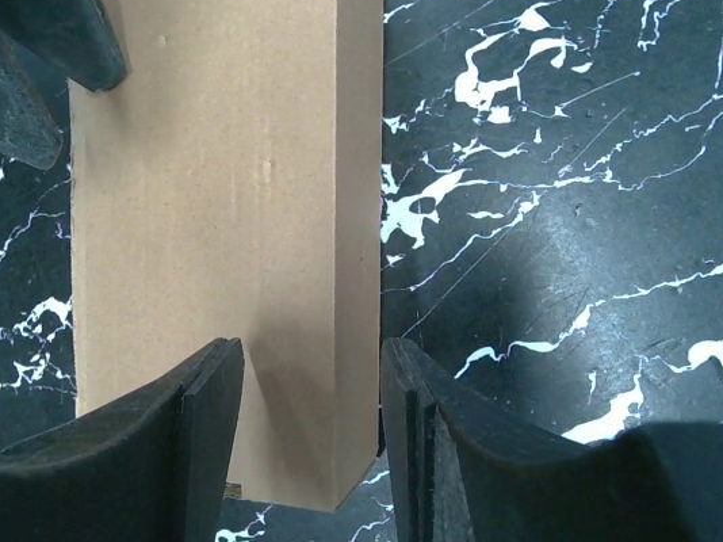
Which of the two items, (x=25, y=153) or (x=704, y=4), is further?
(x=704, y=4)

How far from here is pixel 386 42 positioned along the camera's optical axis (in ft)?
0.670

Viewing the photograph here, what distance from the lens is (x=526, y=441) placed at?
74 millimetres

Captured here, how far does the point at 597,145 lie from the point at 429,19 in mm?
76

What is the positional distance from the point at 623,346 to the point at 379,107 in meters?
0.120

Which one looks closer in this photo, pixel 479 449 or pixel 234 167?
pixel 479 449

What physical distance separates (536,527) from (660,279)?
0.154m

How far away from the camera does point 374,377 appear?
0.189m

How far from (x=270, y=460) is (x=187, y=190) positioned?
87mm

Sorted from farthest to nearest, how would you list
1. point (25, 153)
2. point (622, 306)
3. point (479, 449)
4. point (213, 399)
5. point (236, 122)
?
1. point (622, 306)
2. point (236, 122)
3. point (25, 153)
4. point (213, 399)
5. point (479, 449)

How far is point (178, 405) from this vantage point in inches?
3.60

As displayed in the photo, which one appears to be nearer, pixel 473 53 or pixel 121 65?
pixel 121 65

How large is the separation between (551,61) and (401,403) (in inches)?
5.50

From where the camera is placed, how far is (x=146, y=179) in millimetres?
170

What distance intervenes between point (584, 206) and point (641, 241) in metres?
0.022

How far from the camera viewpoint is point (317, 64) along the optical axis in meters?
0.155

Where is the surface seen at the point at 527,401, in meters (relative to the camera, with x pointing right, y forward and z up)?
(0.059, 0.191, -0.047)

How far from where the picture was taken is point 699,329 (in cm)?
17.8

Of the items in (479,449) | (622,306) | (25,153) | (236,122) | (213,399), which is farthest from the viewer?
(622,306)

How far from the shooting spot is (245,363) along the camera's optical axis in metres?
0.160

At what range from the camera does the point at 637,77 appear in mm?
183

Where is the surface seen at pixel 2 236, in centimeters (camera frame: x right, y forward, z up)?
(-17.6, 25.2, 1.7)

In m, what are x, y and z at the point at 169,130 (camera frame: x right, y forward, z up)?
(-0.061, 0.167, 0.044)
